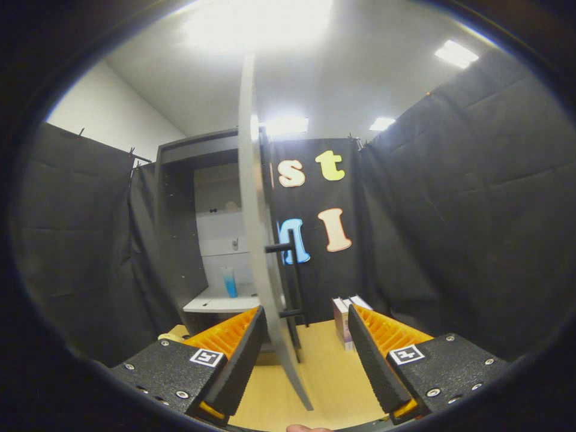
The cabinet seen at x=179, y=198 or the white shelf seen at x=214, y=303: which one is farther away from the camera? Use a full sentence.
Depth comparison of the cabinet seen at x=179, y=198 and the white shelf seen at x=214, y=303: the farther is the cabinet.
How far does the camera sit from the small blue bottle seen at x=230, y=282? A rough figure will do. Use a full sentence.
Looking through the camera, the small blue bottle seen at x=230, y=282 is about 61 cm away.
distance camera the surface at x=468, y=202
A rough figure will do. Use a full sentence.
In camera coordinates, the surface at x=468, y=202 has a depth of 54 cm.
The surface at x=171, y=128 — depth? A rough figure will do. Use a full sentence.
In this image, the depth of the surface at x=171, y=128 is roughly 216 cm.
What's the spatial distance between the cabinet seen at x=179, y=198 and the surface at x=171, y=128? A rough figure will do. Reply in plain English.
Straight-line distance, the cabinet seen at x=179, y=198 to the surface at x=171, y=128: 237 cm.
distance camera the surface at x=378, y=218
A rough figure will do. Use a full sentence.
Looking through the camera, the surface at x=378, y=218 is about 119 cm away.
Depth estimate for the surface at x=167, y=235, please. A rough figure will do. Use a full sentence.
Along the camera's viewing axis, the surface at x=167, y=235 is 56 cm out.
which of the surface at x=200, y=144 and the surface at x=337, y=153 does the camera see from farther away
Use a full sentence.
Of the pair the surface at x=200, y=144 and the surface at x=337, y=153, the one farther out is the surface at x=337, y=153.
